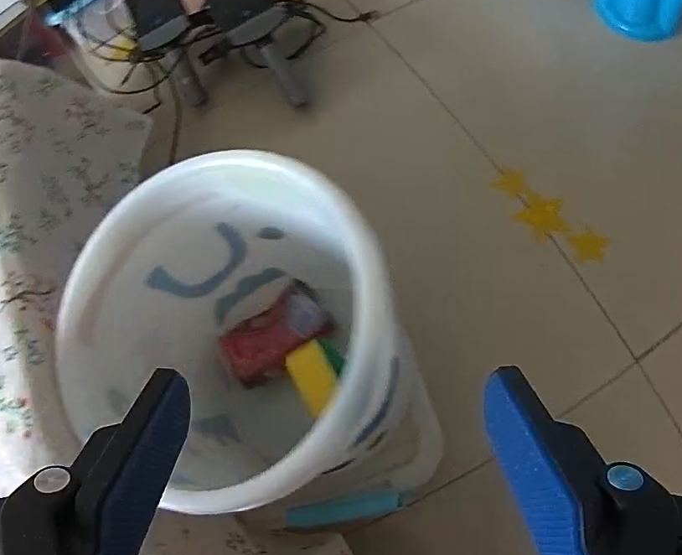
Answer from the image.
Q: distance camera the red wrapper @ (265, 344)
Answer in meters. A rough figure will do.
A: 0.38
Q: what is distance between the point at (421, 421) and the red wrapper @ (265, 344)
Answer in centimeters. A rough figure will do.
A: 13
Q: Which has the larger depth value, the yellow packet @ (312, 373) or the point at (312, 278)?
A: point at (312, 278)
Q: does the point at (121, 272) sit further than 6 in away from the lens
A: Yes.
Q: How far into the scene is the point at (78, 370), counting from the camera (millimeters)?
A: 260
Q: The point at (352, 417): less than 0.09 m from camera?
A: No.
